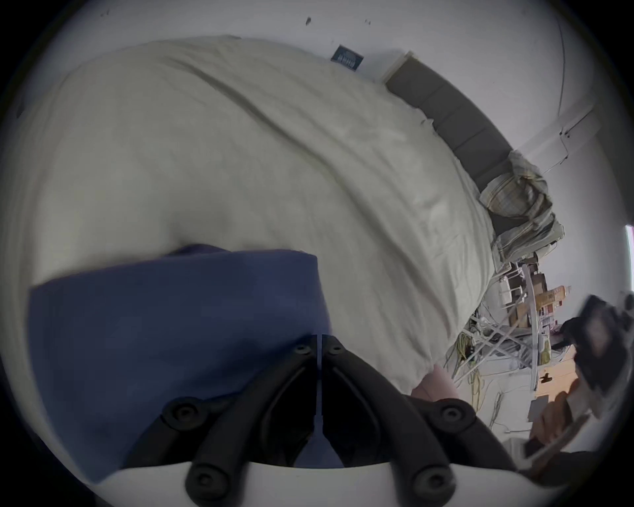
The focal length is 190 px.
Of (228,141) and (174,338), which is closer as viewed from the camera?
(174,338)

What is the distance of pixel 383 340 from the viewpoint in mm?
174

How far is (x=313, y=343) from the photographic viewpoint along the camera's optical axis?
0.099 m

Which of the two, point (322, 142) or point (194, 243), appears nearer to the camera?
point (194, 243)

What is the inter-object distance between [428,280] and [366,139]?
0.818 feet

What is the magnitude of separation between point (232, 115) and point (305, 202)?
14.2 centimetres

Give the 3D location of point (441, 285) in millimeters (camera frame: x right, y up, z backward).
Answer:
(189, -47, -245)

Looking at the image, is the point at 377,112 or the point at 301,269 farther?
the point at 377,112

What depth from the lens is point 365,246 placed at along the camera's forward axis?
190 mm

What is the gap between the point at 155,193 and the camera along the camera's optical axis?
0.342 feet

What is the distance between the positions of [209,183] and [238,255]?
0.220 ft

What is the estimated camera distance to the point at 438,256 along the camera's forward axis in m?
0.267

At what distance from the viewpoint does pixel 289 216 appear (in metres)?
0.157

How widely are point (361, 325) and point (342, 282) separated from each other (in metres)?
0.047

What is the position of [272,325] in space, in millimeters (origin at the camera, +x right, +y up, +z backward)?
(-30, -48, -117)

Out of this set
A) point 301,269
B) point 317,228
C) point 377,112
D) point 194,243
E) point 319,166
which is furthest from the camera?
point 377,112

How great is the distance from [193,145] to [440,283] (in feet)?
1.160

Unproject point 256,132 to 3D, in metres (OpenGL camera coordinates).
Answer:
(-0.067, 0.134, -0.172)

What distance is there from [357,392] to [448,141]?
3.156 ft

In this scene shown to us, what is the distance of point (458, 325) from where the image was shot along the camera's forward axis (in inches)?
10.29

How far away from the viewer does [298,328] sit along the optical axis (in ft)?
0.405

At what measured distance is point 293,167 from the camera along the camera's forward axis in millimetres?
179

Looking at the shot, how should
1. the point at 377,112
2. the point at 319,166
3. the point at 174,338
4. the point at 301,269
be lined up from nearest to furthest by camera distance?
the point at 174,338 < the point at 301,269 < the point at 319,166 < the point at 377,112
